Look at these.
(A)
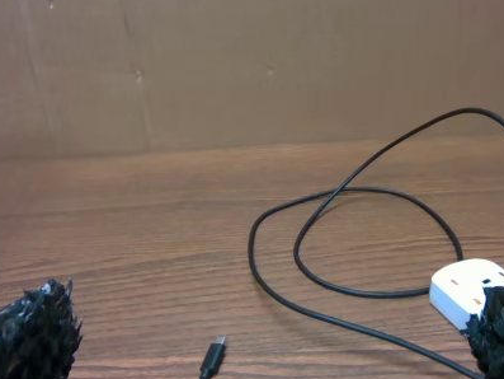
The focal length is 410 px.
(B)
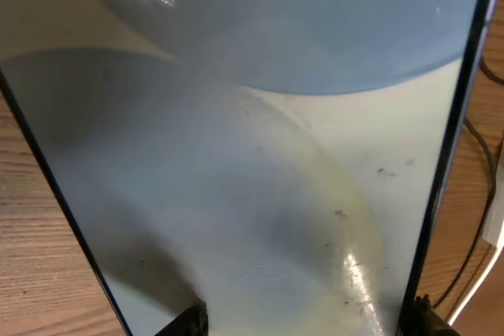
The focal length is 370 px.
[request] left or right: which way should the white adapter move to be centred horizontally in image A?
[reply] Left.
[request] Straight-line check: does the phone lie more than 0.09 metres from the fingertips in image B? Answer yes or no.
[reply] No.
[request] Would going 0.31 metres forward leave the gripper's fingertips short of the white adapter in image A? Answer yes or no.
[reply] No.
